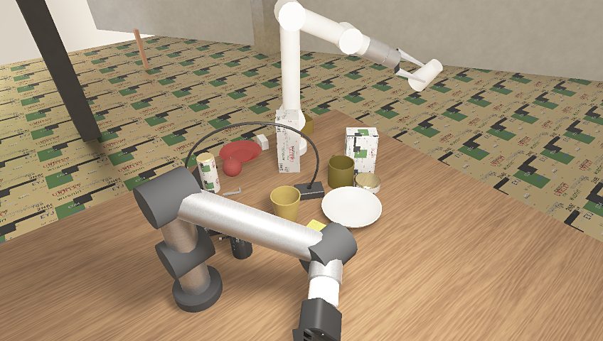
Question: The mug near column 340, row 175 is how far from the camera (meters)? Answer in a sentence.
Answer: The estimated depth of the mug near column 340, row 175 from the camera is 1.08 m.

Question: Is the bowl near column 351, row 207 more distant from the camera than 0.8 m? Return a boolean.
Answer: true

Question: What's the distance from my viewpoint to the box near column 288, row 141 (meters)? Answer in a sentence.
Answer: Relative to the camera, the box near column 288, row 141 sits at a depth of 1.12 m.

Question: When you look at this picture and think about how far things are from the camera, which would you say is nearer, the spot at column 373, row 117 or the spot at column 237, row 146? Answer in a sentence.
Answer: In this photo, of the spot at column 373, row 117 and the spot at column 237, row 146, the one closer to the camera is the spot at column 237, row 146.

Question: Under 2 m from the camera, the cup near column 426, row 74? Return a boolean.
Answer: true

